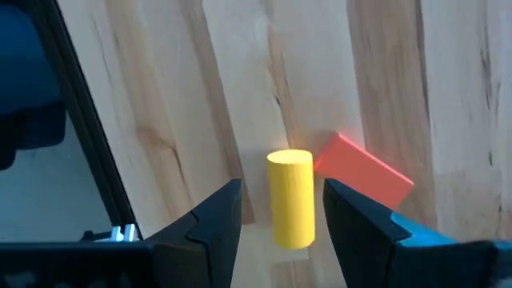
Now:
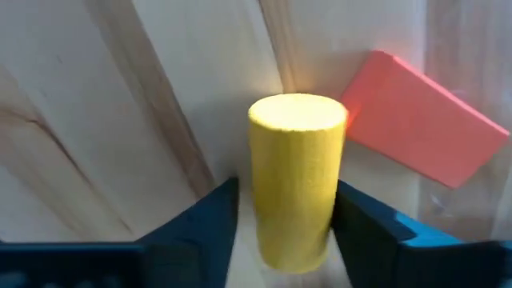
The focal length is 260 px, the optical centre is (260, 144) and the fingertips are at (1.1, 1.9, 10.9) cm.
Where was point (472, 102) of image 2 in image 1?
[392, 165]
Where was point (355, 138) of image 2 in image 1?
[323, 174]
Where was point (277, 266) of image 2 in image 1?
[286, 246]
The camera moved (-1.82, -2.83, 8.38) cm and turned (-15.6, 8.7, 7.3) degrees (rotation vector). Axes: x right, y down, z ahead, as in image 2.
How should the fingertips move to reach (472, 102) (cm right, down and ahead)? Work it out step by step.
Match in image 1: (392, 165)
Lens distortion: small
Without the rotation = (392, 165) rotated by (15.6, -8.7, -7.3) degrees = (345, 80)
Disparity in x = 345 - 472 = -127 px
Pixels from centre = 345 - 260 = 85 px
Depth = (focal length × move right - pixels from centre × move ahead) / disparity = (260 × (-1.82) - 85 × 8.38) / (-127) = (-473.2 - 712.3) / (-127) = -1185.5 / (-127) = 9.3 cm
Right of the camera = (x - centre x) × depth / focal length = (472 - 260) × 9.3 / 260 = 7.6 cm
Down from the camera = (y - centre y) × depth / focal length = (102 - 144) × 9.3 / 260 = -1.5 cm
From the fingertips = (right, down, depth) - fingertips = (7.6, -1.5, 9.3) - (1.1, 1.9, 10.9) = (6.5, -3.4, -1.6) cm
Would the fingertips close on that exact spot? no
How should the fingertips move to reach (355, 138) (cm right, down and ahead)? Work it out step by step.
Match in image 1: (323, 174)
Lens distortion: small
Without the rotation = (323, 174) rotated by (15.6, -8.7, -7.3) degrees = (281, 97)
Disparity in x = 281 - 355 = -74 px
Pixels from centre = 281 - 260 = 21 px
Depth = (focal length × move right - pixels from centre × move ahead) / disparity = (260 × (-1.82) - 21 × 8.38) / (-74) = (-473.2 - 175.98) / (-74) = -649.18 / (-74) = 8.8 cm
Right of the camera = (x - centre x) × depth / focal length = (355 - 260) × 8.8 / 260 = 3.2 cm
Down from the camera = (y - centre y) × depth / focal length = (138 - 144) × 8.8 / 260 = -0.2 cm
From the fingertips = (right, down, depth) - fingertips = (3.2, -0.2, 8.8) - (1.1, 1.9, 10.9) = (2.1, -2.1, -2.1) cm
Would the fingertips close on that exact spot? no
